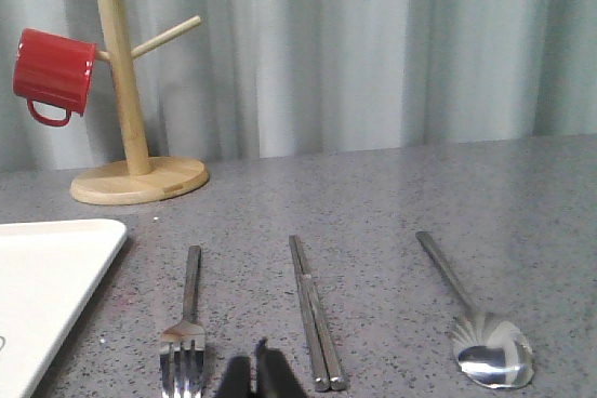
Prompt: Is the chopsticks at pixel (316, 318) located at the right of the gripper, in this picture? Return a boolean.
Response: true

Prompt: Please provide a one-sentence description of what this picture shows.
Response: The picture shows a fork, a pair of chopsticks and a spoon laid out on a grey speckled surface, with a white tray-like object at the left and a red mug on a wooden stand in front of a pale curtain.

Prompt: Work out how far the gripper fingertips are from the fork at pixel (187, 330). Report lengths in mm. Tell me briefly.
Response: Approximately 177 millimeters.

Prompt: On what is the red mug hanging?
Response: The red mug is hanging on a wooden stand.

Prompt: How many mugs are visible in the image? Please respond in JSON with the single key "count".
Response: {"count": 1}

